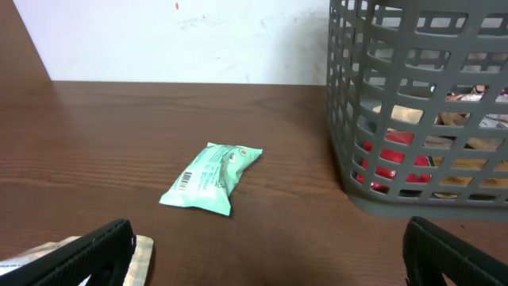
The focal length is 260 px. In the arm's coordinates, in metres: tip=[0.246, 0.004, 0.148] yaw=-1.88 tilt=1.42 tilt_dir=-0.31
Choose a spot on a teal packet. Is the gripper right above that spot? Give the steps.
Teal packet: at (202, 187)
Spot straight below the gripper: below the picture
Offset right in the picture ≈ -0.059 m
Offset up in the picture ≈ 0.152 m
Picture right, in the arm's axes = (cos(yaw), sin(yaw)) = (cos(-1.88), sin(-1.88)) = (-0.304, -0.953)
Picture up, in the arm's axes = (-sin(yaw), cos(yaw)) = (0.953, -0.304)
Move = offset right * picture right + offset up * picture up = -0.059 * (-0.304, -0.953) + 0.152 * (0.953, -0.304) = (0.163, 0.010) m
Target = tip + move = (0.246, 0.004) + (0.163, 0.010) = (0.409, 0.014) m
Distance to move = sqrt(0.163^2 + 0.010^2) = 0.163 m
Lined up (within 0.02 m)? 0.163 >= 0.02, so no
